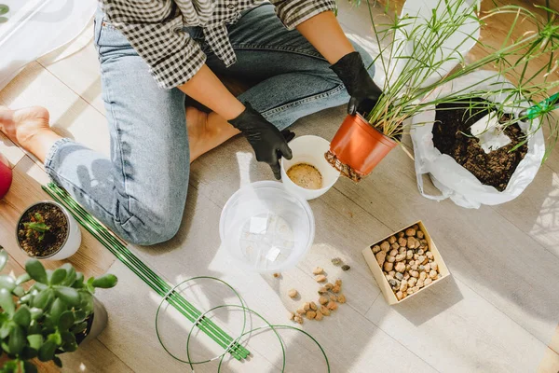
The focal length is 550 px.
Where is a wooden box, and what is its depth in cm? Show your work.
Pixel: (381, 274)
Endpoints: (374, 276), (440, 253)
Size in pixels = √((440 - 374)² + (276 - 253)²) = 70 px
Physical size ≈ 17.8 cm
Distance = focal length × physical size / size in pixels = 550 × 17.8 / 70 = 139.9 cm
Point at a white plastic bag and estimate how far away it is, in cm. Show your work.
Pixel: (458, 173)
Endpoints: (433, 93), (507, 201)
Size in pixels = √((507 - 433)² + (201 - 93)²) = 131 px
Physical size ≈ 34.0 cm
Distance = focal length × physical size / size in pixels = 550 × 34.0 / 131 = 142.7 cm
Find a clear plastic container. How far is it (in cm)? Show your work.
Pixel: (266, 227)
Endpoints: (221, 216), (313, 239)
Size in pixels = √((313 - 221)² + (239 - 216)²) = 95 px
Physical size ≈ 25.0 cm
Distance = focal length × physical size / size in pixels = 550 × 25.0 / 95 = 144.7 cm
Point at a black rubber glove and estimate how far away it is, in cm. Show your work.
Pixel: (264, 138)
Endpoints: (242, 112), (280, 177)
Size in pixels = √((280 - 242)² + (177 - 112)²) = 75 px
Physical size ≈ 18.3 cm
Distance = focal length × physical size / size in pixels = 550 × 18.3 / 75 = 134.2 cm
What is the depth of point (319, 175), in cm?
147.9
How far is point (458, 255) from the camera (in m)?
1.49
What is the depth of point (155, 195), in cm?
131.4
